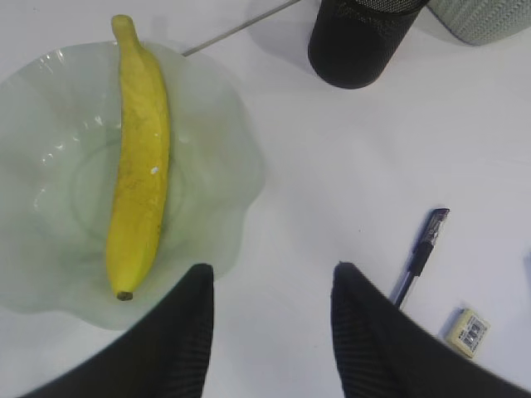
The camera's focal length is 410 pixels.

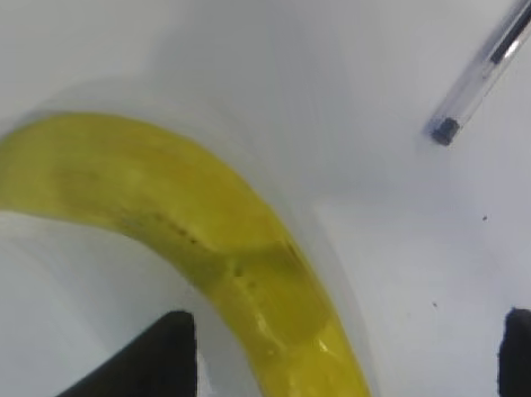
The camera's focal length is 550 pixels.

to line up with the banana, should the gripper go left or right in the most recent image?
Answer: left
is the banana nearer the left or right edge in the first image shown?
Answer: left
